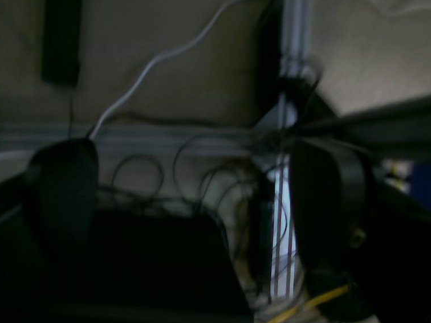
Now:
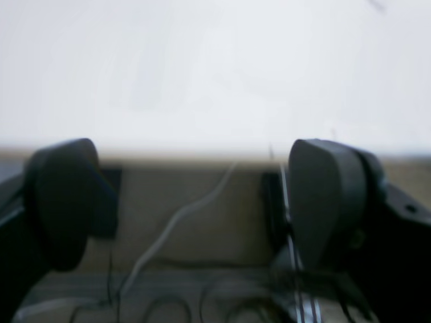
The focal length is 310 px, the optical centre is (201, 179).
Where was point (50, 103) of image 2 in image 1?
out of view
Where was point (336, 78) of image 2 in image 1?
out of view
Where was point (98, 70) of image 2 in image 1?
out of view
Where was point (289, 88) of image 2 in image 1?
out of view
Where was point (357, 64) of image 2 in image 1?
out of view
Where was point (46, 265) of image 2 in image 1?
on the gripper
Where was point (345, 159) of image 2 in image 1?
on the gripper
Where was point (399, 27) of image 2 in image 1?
out of view
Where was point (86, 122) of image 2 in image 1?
out of view
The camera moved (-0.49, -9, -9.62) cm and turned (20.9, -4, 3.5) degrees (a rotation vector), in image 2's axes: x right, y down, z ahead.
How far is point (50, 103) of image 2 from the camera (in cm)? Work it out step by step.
In image 1: out of view, so can't triangulate
Depth ≈ 19.8 cm
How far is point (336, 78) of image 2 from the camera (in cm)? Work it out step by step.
In image 1: out of view, so can't triangulate
Depth ≈ 19.1 cm
